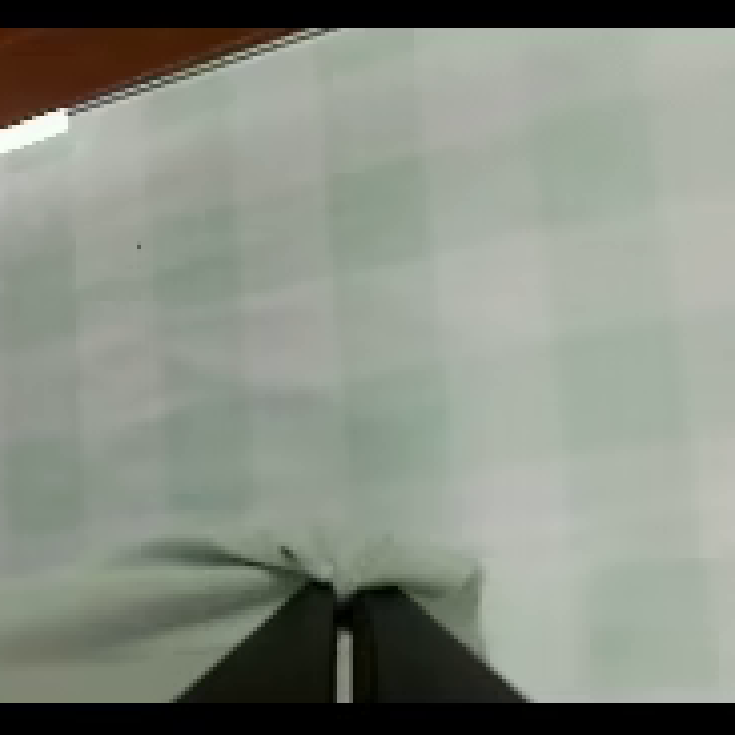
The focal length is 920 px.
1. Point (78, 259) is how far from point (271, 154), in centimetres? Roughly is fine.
about 10 centimetres
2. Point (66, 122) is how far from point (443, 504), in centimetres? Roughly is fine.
about 24 centimetres
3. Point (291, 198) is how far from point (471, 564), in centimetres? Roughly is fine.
about 16 centimetres
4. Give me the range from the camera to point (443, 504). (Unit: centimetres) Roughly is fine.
about 33 centimetres
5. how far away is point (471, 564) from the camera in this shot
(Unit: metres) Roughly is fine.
about 0.32 metres
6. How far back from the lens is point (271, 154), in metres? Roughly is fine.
about 0.38 metres
